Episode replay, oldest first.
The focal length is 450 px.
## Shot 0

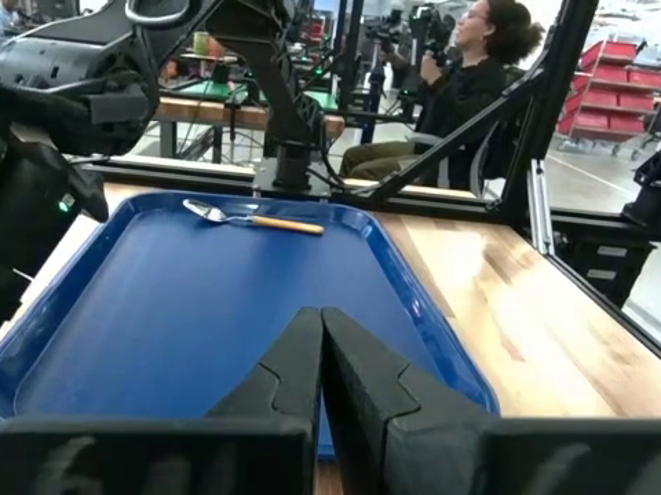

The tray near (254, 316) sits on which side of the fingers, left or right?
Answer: Left.
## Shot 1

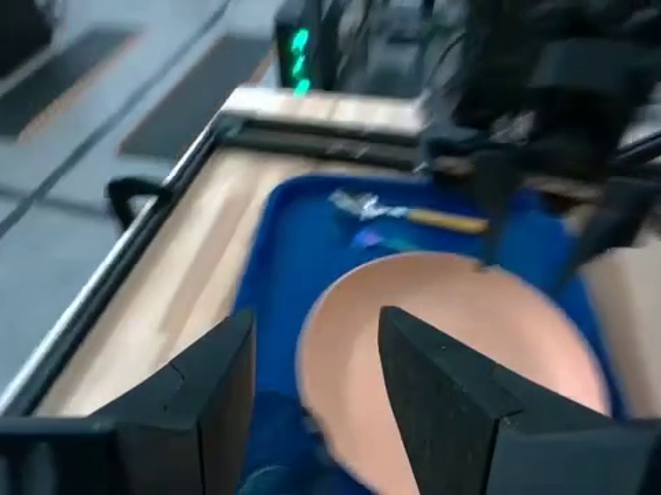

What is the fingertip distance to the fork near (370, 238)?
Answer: ~17.0 inches.
